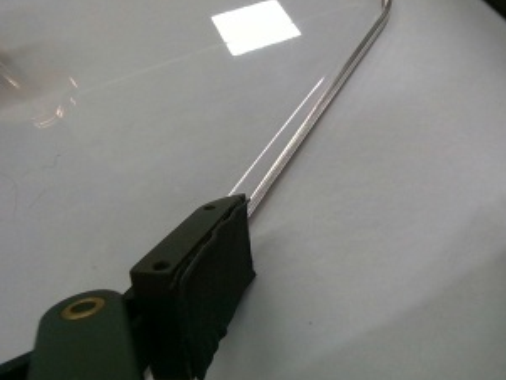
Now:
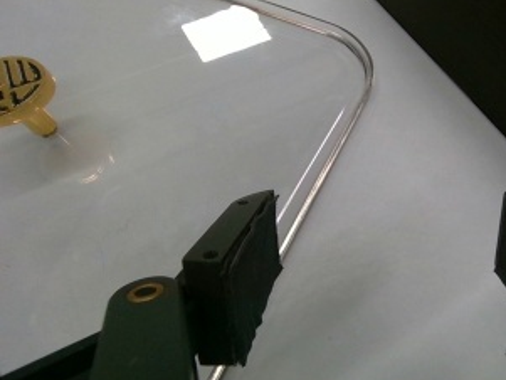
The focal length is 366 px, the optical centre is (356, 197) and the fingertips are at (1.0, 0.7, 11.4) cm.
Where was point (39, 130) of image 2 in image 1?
out of view
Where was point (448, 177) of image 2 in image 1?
[484, 119]
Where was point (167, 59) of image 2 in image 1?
out of view
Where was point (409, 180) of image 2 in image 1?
[432, 122]
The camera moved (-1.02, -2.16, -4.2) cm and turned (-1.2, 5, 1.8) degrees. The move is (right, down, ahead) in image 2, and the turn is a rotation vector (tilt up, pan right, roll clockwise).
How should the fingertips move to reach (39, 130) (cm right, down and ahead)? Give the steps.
Same point in image 1: out of view, so can't triangulate
Depth ≈ 16.4 cm
Right of the camera ≈ -14.4 cm
Down from the camera ≈ -3.0 cm
From the fingertips = (right, down, depth) - fingertips = (-14.4, -3.0, 16.4) - (1.0, 0.7, 11.4) = (-15.4, -3.7, 5.0) cm
Would closing now pinch that exact spot? no
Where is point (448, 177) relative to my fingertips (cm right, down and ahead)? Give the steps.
Same point in image 1: (484, 119)
Lens distortion: small
Without the rotation = (484, 119) rotated by (1.2, -5, -1.8) degrees = (447, 110)
Shift in y = 110 - 177 = -67 px
Pixels from centre = 110 - 197 = -87 px
Depth = (focal length × move down - pixels from centre × move ahead) / shift = (366 × (-2.16) - (-87) × (-4.2)) / (-67) = (-790.56 - 365.4) / (-67) = -1155.96 / (-67) = 17.3 cm
Right of the camera = (x - centre x) × depth / focal length = (448 - 356) × 17.3 / 366 = 4.3 cm
Down from the camera = (y - centre y) × depth / focal length = (177 - 197) × 17.3 / 366 = -0.9 cm
From the fingertips = (right, down, depth) - fingertips = (4.3, -0.9, 17.3) - (1.0, 0.7, 11.4) = (3.3, -1.6, 5.9) cm
Would closing now pinch that exact spot? no
